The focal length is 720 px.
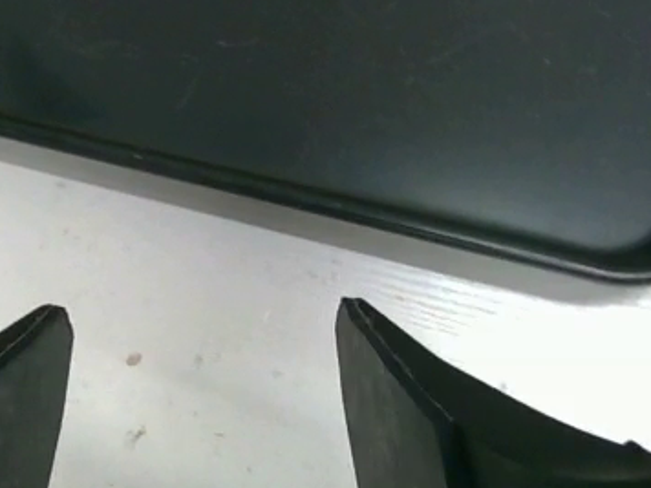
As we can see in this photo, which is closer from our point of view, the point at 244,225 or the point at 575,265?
the point at 575,265

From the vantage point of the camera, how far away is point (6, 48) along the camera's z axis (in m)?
0.30

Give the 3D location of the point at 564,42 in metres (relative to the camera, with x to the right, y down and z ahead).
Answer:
(0.089, -0.076, 0.283)

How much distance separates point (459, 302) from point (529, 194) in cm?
4.6

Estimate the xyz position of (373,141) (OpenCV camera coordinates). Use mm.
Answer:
(18, -39, 277)

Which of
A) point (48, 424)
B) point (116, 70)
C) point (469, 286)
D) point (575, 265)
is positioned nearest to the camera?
point (48, 424)

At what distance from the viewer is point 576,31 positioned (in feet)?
0.93

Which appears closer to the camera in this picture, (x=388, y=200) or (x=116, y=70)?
(x=388, y=200)

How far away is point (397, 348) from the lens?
0.12 meters

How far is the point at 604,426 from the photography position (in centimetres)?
25.0

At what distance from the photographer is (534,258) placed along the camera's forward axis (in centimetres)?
24.4

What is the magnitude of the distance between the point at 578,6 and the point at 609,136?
0.05 metres

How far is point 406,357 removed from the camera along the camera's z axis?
0.364 feet

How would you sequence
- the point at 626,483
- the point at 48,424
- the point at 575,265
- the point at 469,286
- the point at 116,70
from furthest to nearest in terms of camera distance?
the point at 116,70 → the point at 469,286 → the point at 575,265 → the point at 48,424 → the point at 626,483

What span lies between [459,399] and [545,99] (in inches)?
8.18

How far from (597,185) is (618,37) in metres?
0.06

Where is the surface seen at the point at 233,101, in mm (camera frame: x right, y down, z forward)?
(-37, -57, 285)

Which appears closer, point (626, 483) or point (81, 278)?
point (626, 483)

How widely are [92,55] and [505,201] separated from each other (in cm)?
17.7

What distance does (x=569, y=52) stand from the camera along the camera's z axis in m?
0.28

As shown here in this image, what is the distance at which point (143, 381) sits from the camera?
0.26m

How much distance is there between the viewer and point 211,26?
29.4cm

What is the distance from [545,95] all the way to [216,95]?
0.12m
